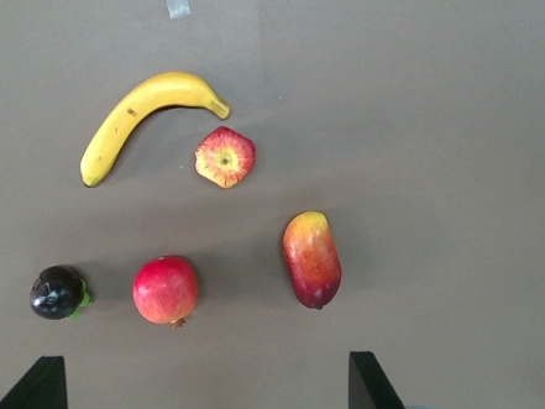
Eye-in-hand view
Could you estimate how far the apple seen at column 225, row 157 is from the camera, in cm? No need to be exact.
Approximately 52 centimeters.
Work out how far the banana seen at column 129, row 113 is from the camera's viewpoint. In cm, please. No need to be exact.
Approximately 52 centimeters.
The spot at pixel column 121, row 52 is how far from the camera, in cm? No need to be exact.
Approximately 54 centimeters.
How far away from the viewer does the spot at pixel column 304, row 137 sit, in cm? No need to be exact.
Approximately 59 centimeters.
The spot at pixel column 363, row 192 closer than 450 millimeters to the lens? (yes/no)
No.
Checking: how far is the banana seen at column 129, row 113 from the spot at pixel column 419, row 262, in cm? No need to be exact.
Approximately 41 centimeters.
